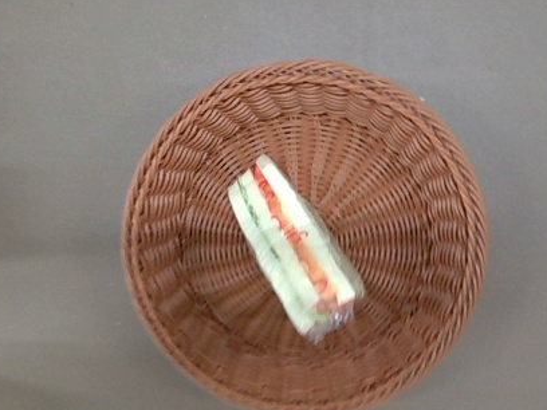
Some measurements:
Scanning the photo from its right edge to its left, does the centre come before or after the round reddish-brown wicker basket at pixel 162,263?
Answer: before
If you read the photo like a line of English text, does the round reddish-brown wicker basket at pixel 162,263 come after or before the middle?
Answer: before
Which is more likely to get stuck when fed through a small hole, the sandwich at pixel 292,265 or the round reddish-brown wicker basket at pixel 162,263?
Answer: the round reddish-brown wicker basket
